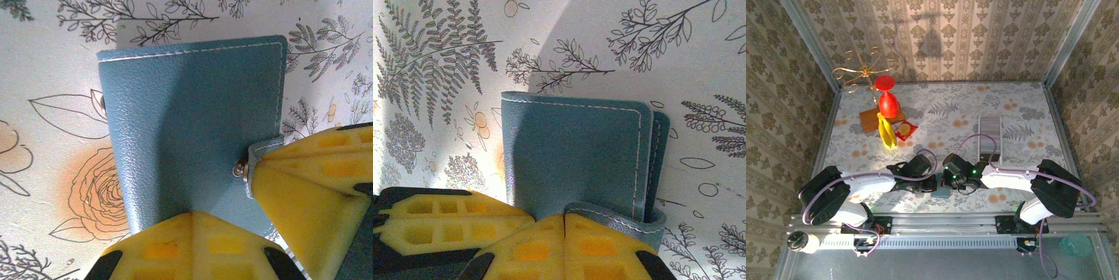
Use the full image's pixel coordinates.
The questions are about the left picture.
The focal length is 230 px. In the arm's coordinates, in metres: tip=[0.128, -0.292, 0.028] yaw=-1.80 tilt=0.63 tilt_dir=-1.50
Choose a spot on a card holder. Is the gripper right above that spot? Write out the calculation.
Card holder: at (192, 117)
Going straight down, the gripper lands at: (172, 206)
Offset right in the picture ≈ 0.000 m
Offset up in the picture ≈ 0.044 m
Picture right, in the arm's axes = (cos(yaw), sin(yaw)) = (cos(-1.80), sin(-1.80)) = (-0.227, -0.974)
Picture up, in the arm's axes = (-sin(yaw), cos(yaw)) = (0.974, -0.227)
Move = offset right × picture right + offset up × picture up = 0.000 × (-0.227, -0.974) + 0.044 × (0.974, -0.227) = (0.043, -0.010) m
Target = tip + move = (0.128, -0.292) + (0.043, -0.010) = (0.171, -0.302) m
Length of the move = √(0.043² + (-0.010)²) = 0.044 m
Lined up (within 0.02 m)? 0.044 ≥ 0.02, so no
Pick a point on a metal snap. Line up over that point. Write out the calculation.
Metal snap: at (239, 169)
Going straight down, the gripper lands at: (172, 206)
Offset right in the picture ≈ 0.022 m
Offset up in the picture ≈ 0.020 m
Picture right, in the arm's axes = (cos(yaw), sin(yaw)) = (cos(-1.80), sin(-1.80)) = (-0.227, -0.974)
Picture up, in the arm's axes = (-sin(yaw), cos(yaw)) = (0.974, -0.227)
Move = offset right × picture right + offset up × picture up = 0.022 × (-0.227, -0.974) + 0.020 × (0.974, -0.227) = (0.014, -0.026) m
Target = tip + move = (0.128, -0.292) + (0.014, -0.026) = (0.142, -0.318) m
Length of the move = √(0.014² + (-0.026)²) = 0.030 m
Already lined up (within 0.02 m)? 0.030 ≥ 0.02, so no
